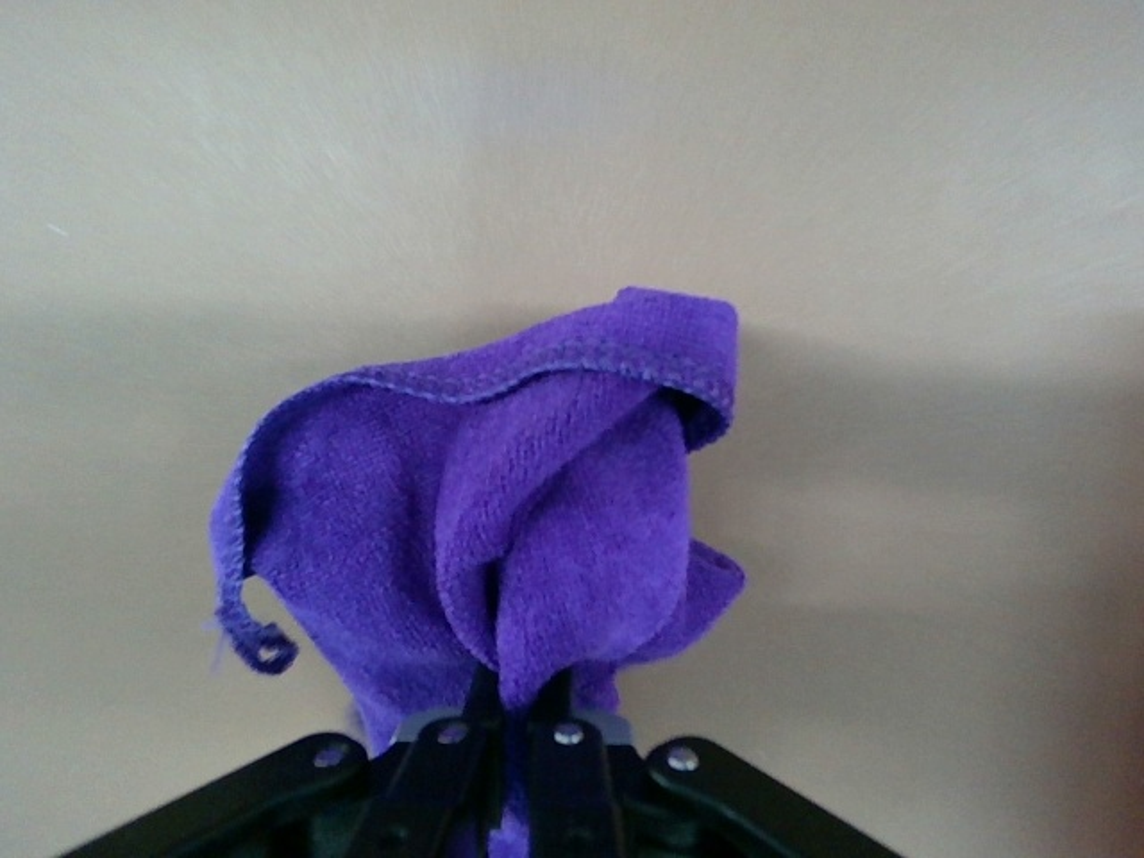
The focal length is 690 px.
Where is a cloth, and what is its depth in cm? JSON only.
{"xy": [451, 513], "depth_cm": 13.5}
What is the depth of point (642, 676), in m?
0.221
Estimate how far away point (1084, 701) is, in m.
0.211
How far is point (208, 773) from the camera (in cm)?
24.3
